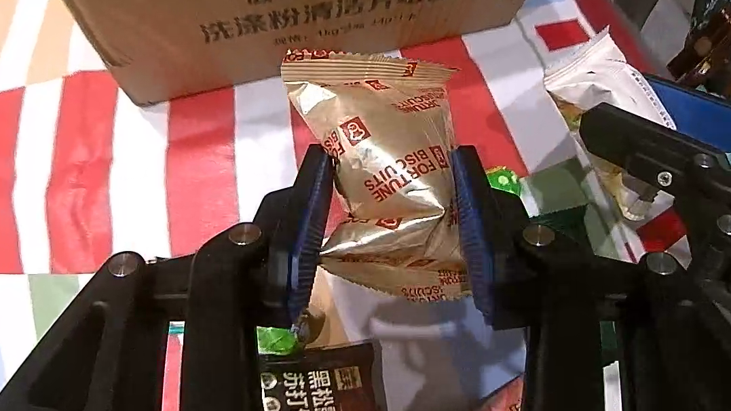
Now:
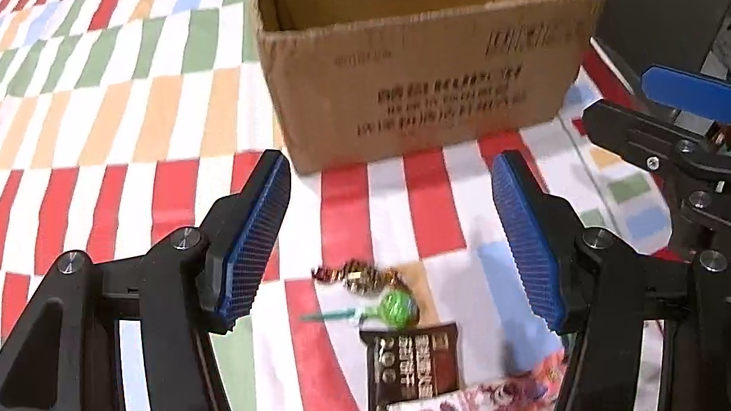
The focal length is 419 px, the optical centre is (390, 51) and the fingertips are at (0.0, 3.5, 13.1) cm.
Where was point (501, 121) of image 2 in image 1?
[439, 22]
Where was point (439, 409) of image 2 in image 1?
out of view
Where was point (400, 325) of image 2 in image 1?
[286, 352]
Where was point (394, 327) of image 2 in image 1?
[279, 355]
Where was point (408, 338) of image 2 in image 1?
[298, 377]
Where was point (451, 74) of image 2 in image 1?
out of view
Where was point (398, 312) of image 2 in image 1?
[280, 335]
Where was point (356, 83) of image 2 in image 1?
out of view
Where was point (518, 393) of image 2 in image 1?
out of view
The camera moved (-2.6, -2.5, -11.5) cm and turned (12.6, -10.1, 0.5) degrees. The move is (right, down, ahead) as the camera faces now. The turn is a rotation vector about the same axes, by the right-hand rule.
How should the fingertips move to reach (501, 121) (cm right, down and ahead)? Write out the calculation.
Same point in image 1: (439, 22)
Lens distortion: too large to triangulate
Estimated depth ≈ 33.3 cm
Right of the camera ≈ 9.2 cm
Down from the camera ≈ 5.7 cm
Offset = (right, down, depth) - fingertips = (9.2, 5.7, 33.3) - (0.0, 3.5, 13.1) = (9.2, 2.2, 20.2) cm
If I closed now, would that point be between the fingertips? no
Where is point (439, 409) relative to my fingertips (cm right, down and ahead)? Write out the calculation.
Same point in image 1: out of view, so can't triangulate
Estimated depth ≈ 17.1 cm
Right of the camera ≈ 2.8 cm
Down from the camera ≈ 20.3 cm
Offset = (right, down, depth) - fingertips = (2.8, 20.3, 17.1) - (0.0, 3.5, 13.1) = (2.8, 16.8, 4.0) cm
If I closed now, would that point be between the fingertips? no
